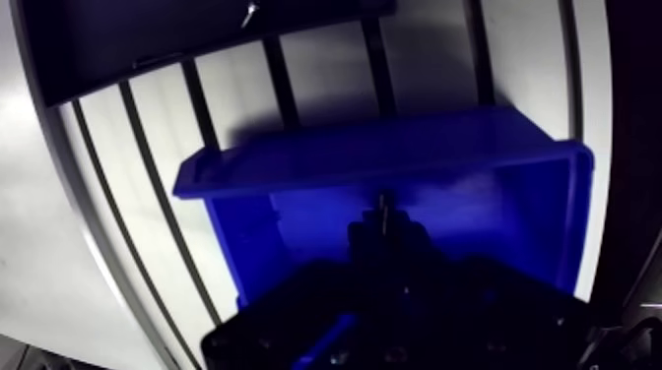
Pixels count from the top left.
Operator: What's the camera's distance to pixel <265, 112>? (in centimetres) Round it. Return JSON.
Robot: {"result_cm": 20}
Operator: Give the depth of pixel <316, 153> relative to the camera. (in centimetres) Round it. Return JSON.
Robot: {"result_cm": 15}
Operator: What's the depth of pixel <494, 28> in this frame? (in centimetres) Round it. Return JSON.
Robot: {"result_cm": 15}
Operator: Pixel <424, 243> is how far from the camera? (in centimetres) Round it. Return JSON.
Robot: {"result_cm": 14}
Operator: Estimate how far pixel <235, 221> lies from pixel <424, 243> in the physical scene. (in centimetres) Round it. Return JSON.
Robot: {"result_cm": 10}
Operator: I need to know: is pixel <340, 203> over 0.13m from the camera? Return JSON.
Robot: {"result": true}
